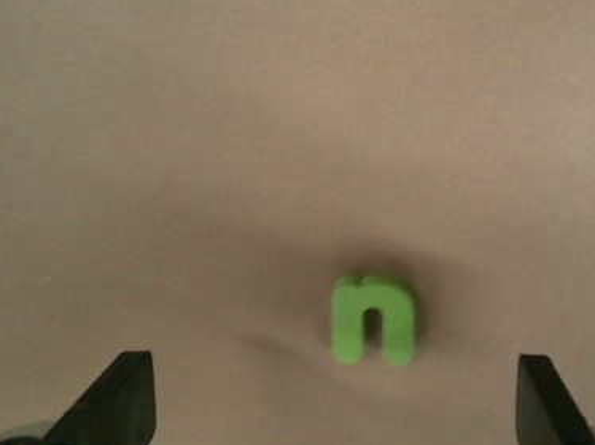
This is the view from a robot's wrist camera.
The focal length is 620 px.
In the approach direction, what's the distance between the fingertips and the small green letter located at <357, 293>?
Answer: Approximately 11mm
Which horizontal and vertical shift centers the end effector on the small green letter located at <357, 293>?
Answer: Right: 6mm / up: 23mm
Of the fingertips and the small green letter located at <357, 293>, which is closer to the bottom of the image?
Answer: The fingertips
